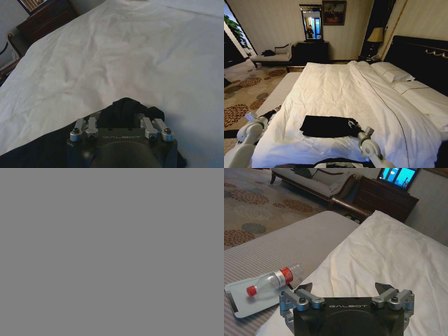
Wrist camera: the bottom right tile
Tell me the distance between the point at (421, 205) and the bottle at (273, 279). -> 331.6 cm.
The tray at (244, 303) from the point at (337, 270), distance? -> 31.1 cm.
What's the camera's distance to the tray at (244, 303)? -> 42.5 cm.
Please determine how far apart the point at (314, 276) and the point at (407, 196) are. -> 270.5 cm.
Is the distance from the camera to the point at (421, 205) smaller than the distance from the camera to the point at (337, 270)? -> No.
